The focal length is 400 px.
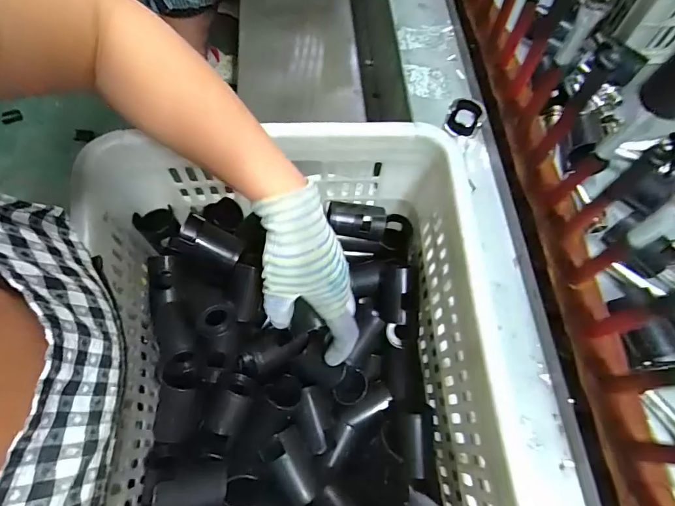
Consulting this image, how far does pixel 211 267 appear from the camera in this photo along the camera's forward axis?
42.1cm

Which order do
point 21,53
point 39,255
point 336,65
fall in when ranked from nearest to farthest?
point 39,255 → point 21,53 → point 336,65

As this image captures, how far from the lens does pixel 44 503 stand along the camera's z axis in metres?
0.175

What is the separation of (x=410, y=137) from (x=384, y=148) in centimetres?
2.9

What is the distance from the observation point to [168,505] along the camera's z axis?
1.141ft

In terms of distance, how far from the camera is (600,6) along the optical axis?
0.349m

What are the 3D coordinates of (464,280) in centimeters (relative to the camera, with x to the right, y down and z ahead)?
(11.1, 2.4, 34.7)

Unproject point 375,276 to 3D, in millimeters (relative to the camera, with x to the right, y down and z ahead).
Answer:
(48, 29, 501)

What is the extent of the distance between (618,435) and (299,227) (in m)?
0.333

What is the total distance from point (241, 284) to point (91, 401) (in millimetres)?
211

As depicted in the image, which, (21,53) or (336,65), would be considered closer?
(21,53)

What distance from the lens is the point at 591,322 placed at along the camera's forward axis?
1.247 ft

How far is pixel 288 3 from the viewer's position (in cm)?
89.4

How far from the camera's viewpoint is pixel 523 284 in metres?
0.432

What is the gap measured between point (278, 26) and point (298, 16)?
2.24 inches

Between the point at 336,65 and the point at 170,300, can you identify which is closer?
the point at 170,300

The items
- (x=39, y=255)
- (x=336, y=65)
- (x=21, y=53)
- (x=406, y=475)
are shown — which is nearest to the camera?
(x=39, y=255)

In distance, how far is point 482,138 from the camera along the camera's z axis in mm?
505

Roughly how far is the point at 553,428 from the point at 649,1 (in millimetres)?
512

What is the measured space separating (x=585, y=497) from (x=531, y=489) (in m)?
0.045

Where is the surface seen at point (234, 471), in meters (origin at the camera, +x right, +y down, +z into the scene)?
(-0.101, 0.213, 0.388)

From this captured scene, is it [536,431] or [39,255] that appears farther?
[536,431]

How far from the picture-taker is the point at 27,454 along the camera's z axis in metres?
0.168
